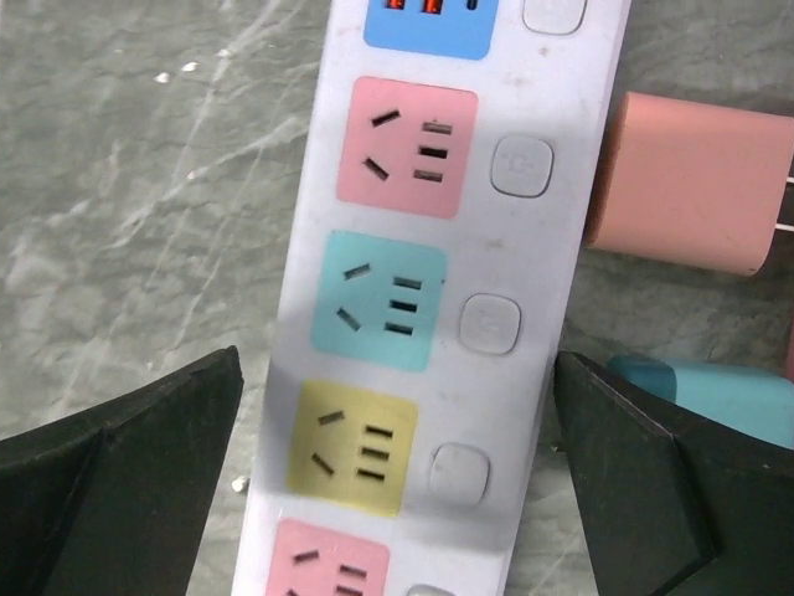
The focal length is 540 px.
Looking from the bottom of the picture upward, is the blue block located at (715, 397) seen earlier than the peach adapter located at (691, 184)?
yes
Which edge of the photo, left or right, is the blue block located at (715, 397) farther from?
left
Would shifting the gripper to the left, as the camera sees it, shrink its sideways misalignment with the peach adapter located at (691, 184)?
no
If the camera were level and pointing due south, would the blue block located at (715, 397) be toward the east or west?
west
Were the photo reflected across its vertical midline, where would the peach adapter located at (691, 184) end up, left or right?
left
